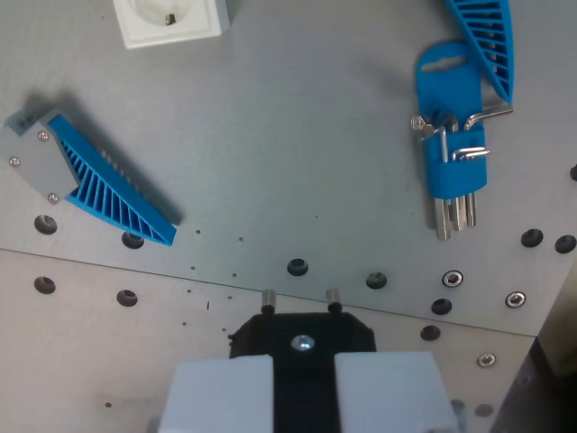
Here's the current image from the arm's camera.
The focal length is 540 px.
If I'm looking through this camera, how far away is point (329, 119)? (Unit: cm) 41.3
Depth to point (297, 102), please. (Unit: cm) 40.6
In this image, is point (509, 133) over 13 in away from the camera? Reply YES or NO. YES.
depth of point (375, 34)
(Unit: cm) 38.5
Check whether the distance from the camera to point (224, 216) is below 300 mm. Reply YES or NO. NO.
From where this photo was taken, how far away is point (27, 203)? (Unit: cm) 44.2
